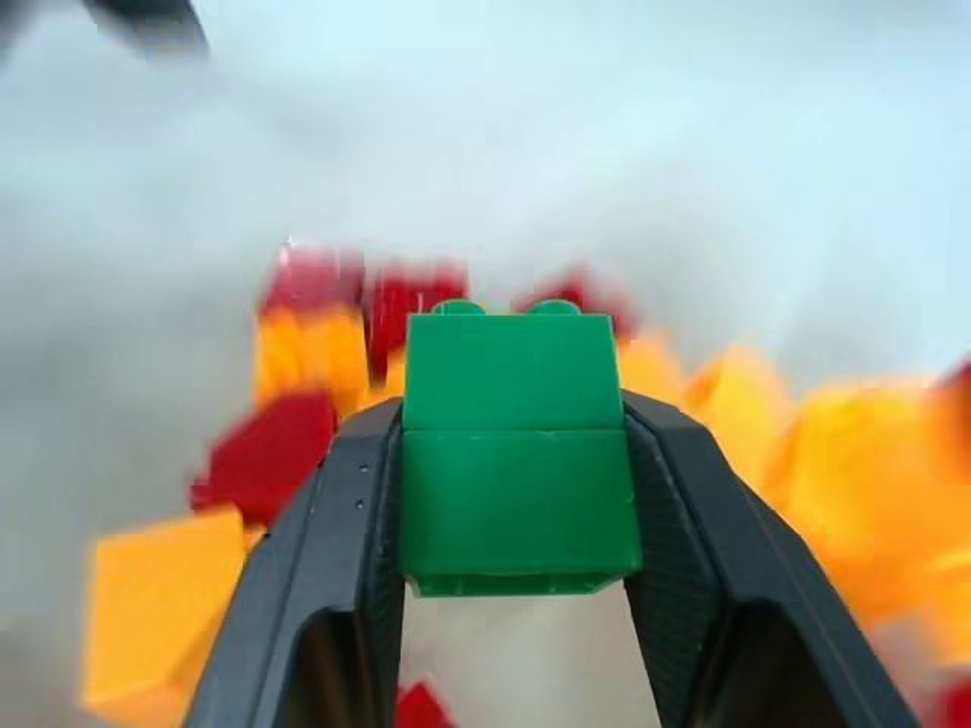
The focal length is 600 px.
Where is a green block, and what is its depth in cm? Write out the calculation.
Pixel: (515, 446)
Opposite edges: (519, 433), (520, 594)
Span in the image = √((520 - 519)² + (594 - 433)²) = 161 px
Physical span ≈ 2.3 cm
Distance from the camera = focal length · physical span / span in the image = 600 · 2.3 / 161 = 8.6 cm
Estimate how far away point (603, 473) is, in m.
0.081
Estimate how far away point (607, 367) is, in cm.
9.0
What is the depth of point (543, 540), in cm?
7.8
